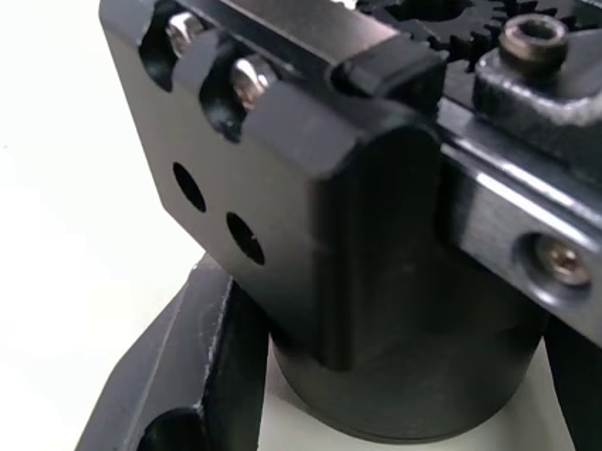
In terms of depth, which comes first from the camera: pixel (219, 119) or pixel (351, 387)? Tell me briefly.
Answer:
Checking pixel (219, 119) against pixel (351, 387), the one with less depth is pixel (219, 119).
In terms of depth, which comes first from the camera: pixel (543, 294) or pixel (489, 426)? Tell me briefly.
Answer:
Checking pixel (543, 294) against pixel (489, 426), the one with less depth is pixel (543, 294).
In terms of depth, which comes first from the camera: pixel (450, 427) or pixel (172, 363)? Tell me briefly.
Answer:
Checking pixel (450, 427) against pixel (172, 363), the one with less depth is pixel (172, 363).
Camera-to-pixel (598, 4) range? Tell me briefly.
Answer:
The camera sees pixel (598, 4) at a depth of 2.5 inches.
